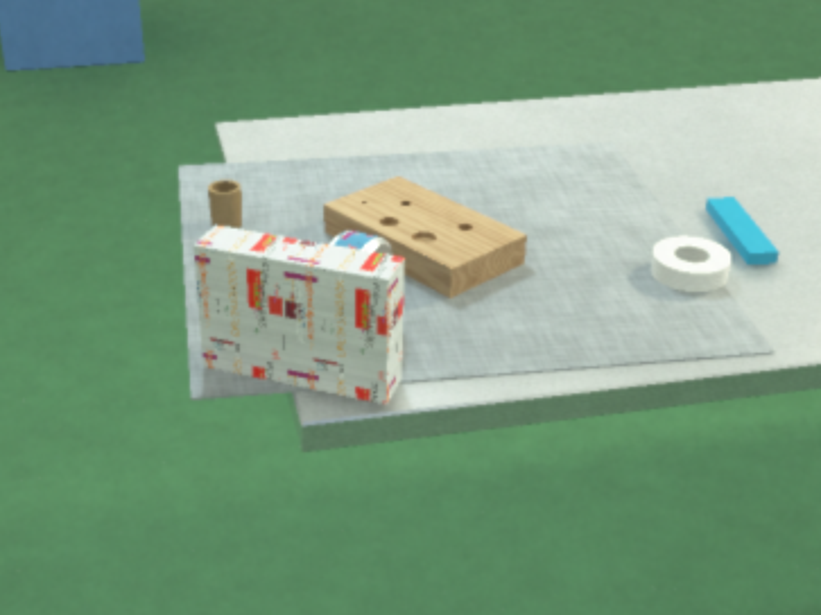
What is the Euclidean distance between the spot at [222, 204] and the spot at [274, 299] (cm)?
Around 26.1 centimetres.
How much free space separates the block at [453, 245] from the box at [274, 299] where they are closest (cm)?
Around 13.2 centimetres.
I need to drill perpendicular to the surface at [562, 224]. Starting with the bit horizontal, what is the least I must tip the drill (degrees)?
Around 90 degrees.
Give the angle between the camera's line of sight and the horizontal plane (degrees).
Around 30 degrees.
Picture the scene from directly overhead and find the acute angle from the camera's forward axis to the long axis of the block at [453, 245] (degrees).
Around 44 degrees.
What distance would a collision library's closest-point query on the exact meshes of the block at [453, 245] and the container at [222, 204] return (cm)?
Around 7.7 centimetres.
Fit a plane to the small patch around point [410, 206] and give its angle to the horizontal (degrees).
Around 1 degree.
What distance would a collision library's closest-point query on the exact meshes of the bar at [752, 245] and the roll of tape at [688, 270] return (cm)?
Around 2.8 centimetres.
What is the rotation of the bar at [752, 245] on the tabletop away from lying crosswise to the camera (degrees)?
Around 82 degrees.
